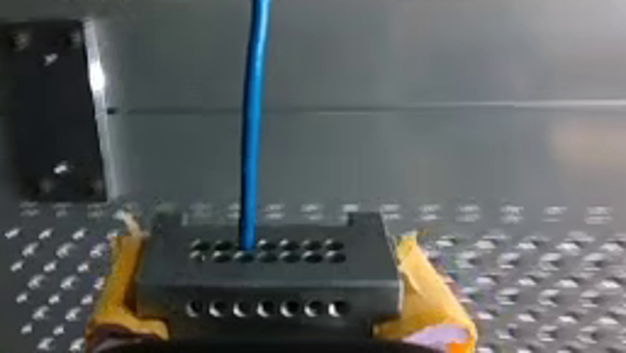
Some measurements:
* **estimated 3D distance, pixel 559,130 to pixel 549,169:** 20 millimetres
* **Distance (pixel 47,249, pixel 140,47):** 131 millimetres
* **pixel 588,42–pixel 390,227 distance:** 129 millimetres
* **pixel 47,249 observed depth:** 408 millimetres
* **camera depth of pixel 588,42:** 350 millimetres
